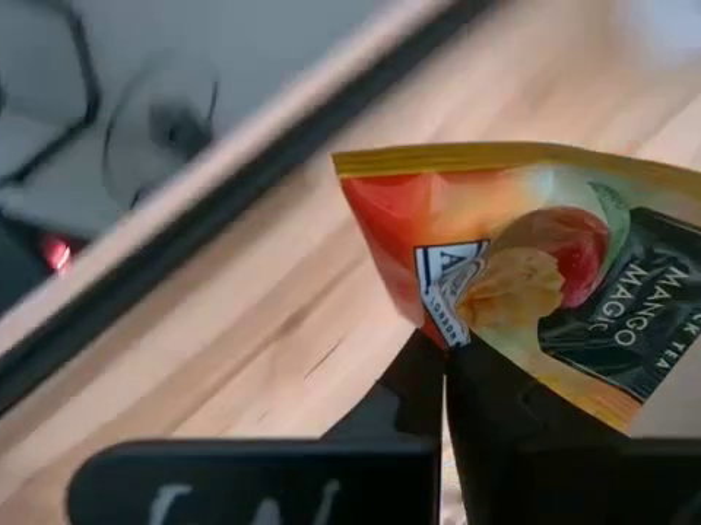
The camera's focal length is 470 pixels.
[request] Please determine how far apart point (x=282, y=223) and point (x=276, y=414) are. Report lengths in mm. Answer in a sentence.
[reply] In the real scene, point (x=282, y=223) and point (x=276, y=414) are separated by 109 mm, point to point.
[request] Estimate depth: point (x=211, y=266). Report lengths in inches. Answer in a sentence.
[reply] The distance between the lens and point (x=211, y=266) is 11 in.
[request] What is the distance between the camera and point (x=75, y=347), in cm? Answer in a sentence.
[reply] The depth of point (x=75, y=347) is 27 cm.
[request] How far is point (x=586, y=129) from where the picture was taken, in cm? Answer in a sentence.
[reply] Looking through the camera, point (x=586, y=129) is about 29 cm away.
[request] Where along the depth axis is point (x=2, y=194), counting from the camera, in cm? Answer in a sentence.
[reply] The z-distance from the camera to point (x=2, y=194) is 113 cm.
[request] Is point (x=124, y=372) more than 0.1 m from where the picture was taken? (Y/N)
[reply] Y
